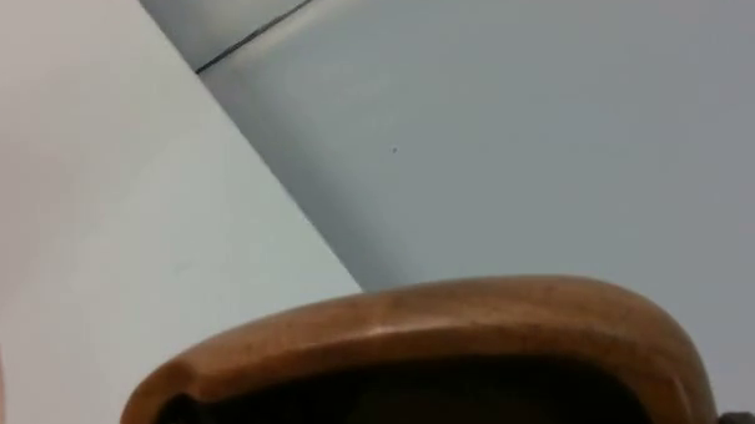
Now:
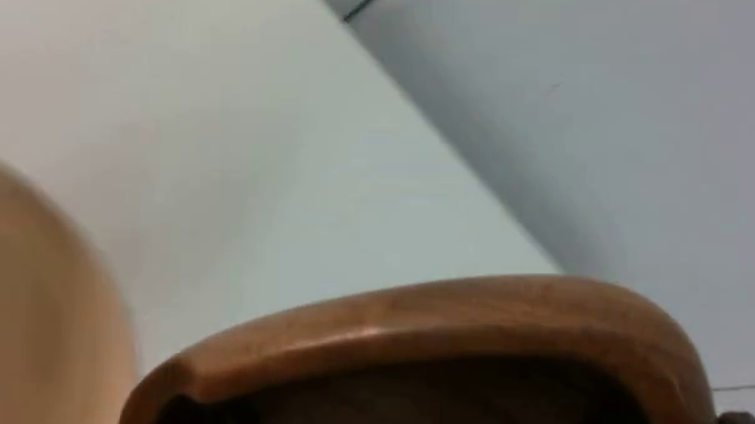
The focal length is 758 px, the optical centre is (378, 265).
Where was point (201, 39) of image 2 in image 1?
[52, 81]
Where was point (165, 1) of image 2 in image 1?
[16, 42]
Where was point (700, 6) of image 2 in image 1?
[516, 95]
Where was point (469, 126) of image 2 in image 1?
[313, 183]
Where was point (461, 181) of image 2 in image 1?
[304, 234]
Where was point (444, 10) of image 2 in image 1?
[294, 75]
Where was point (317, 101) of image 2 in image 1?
[168, 150]
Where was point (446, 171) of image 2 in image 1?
[291, 224]
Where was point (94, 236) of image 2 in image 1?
out of view
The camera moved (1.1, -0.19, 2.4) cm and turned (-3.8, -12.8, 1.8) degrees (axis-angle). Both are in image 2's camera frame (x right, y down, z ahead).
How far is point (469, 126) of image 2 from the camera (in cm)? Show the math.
Same point in image 1: (313, 183)
Lens distortion: small
With the camera's turn undone = (313, 183) rotated by (3.8, 12.8, -1.8) degrees = (480, 130)
Disparity in x = 480 − 469 = 11 px
Pixels from centre = 480 − 378 = 102 px
Depth = (focal length × move right − pixels from centre × move ahead) ÷ disparity = (758 × 1.1 − 102 × 2.4) ÷ 11 = (833.8 − 244.8) ÷ 11 = 589 ÷ 11 = 53.5 cm
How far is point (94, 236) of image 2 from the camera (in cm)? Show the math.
Same point in image 1: out of view, so can't triangulate
Depth ≈ 36.3 cm
